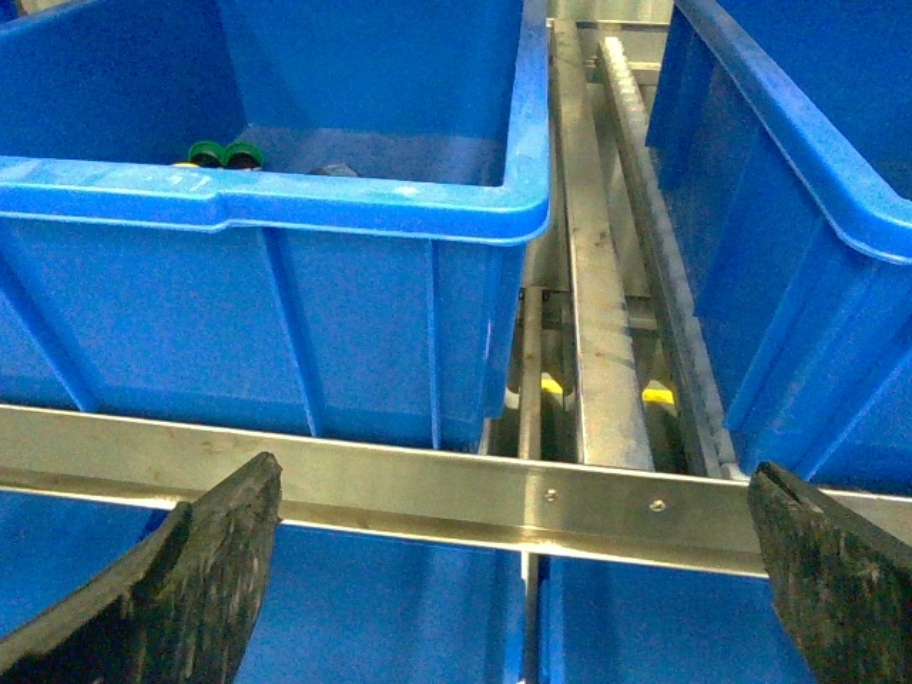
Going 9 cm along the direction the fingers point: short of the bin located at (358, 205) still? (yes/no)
Yes
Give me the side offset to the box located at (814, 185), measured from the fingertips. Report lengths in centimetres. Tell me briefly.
Estimate: 13.5 cm right.
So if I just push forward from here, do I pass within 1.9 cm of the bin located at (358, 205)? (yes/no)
No
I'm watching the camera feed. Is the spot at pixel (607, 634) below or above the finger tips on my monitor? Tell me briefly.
The spot at pixel (607, 634) appears below the finger tips in the image.
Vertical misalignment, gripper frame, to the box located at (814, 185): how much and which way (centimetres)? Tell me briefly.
Moving 1.3 cm up aligns it.
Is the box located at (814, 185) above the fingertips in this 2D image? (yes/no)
Yes.
